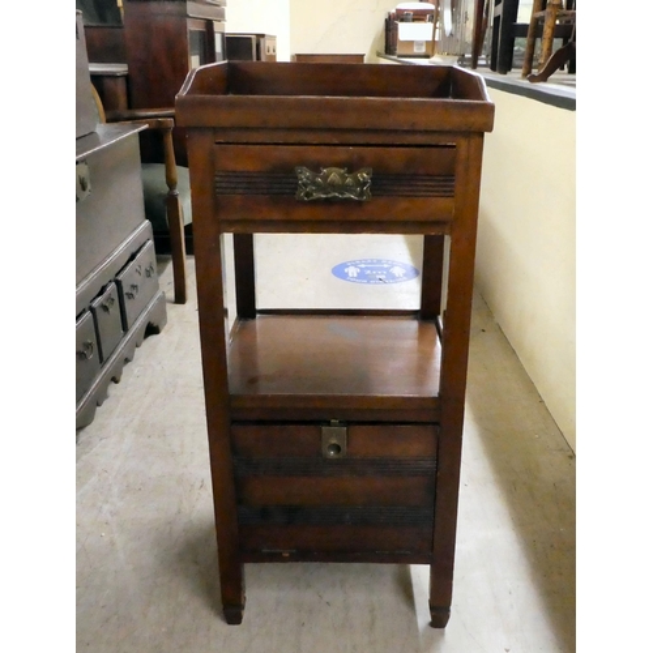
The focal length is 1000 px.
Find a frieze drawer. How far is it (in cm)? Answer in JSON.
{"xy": [334, 182], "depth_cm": 134.9}
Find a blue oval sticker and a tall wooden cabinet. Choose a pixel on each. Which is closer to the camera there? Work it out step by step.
Blue oval sticker: at (375, 270), depth: about 295.1 cm
Tall wooden cabinet: at (318, 371), depth: about 155.7 cm
Depths: 155.7 < 295.1
Answer: tall wooden cabinet
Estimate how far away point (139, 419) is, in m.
2.066
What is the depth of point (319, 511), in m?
1.534
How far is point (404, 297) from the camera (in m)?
2.699
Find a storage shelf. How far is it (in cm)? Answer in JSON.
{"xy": [333, 362], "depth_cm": 158.7}
